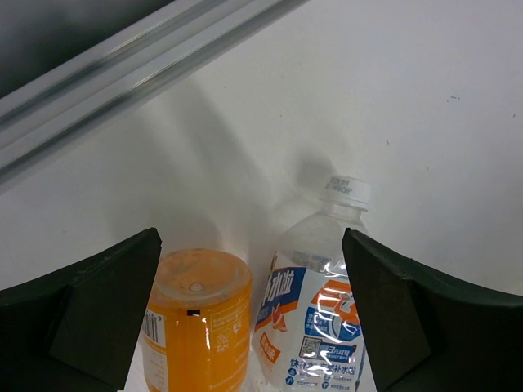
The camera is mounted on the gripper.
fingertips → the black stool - Black stool not visible.
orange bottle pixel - 200,319
